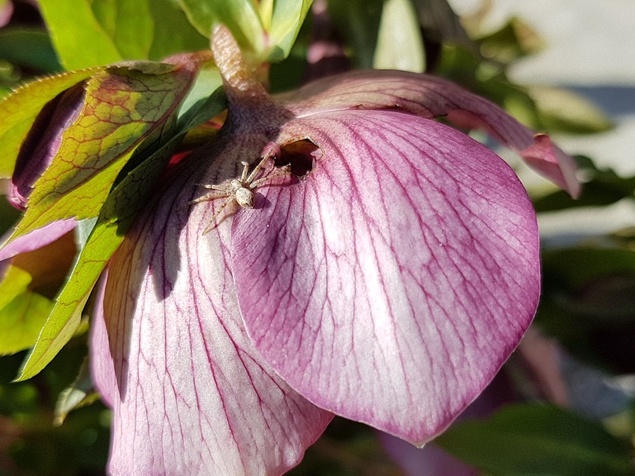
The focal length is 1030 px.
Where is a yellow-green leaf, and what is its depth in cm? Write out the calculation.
Pixel: (107, 137)
Edge pixels: (10, 239), (185, 58)
Size in pixels = sqrt((185 - 10)^2 + (239 - 58)^2) = 252 px
True size ≈ 3.0 cm
Distance = focal length * true size / size in pixels = 1030 * 3.0 / 252 = 12.3 cm
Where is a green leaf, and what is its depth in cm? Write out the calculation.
Pixel: (111, 232)
Edge pixels: (19, 379), (204, 86)
Size in pixels = sqrt((204 - 19)^2 + (379 - 86)^2) = 347 px
True size ≈ 4.3 cm
Distance = focal length * true size / size in pixels = 1030 * 4.3 / 347 = 12.8 cm
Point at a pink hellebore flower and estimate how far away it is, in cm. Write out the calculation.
Pixel: (316, 279)
Edge pixels: (111, 452), (521, 126)
Size in pixels = sqrt((521 - 111)^2 + (452 - 126)^2) = 524 px
True size ≈ 6.2 cm
Distance = focal length * true size / size in pixels = 1030 * 6.2 / 524 = 12.2 cm
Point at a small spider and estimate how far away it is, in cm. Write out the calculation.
Pixel: (235, 190)
Edge pixels: (204, 229), (285, 167)
Size in pixels = sqrt((285 - 204)^2 + (229 - 167)^2) = 102 px
True size ≈ 1.2 cm
Distance = focal length * true size / size in pixels = 1030 * 1.2 / 102 = 12.1 cm
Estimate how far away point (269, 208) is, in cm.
12.2
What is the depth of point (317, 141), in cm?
12.7
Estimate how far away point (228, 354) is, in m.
0.122
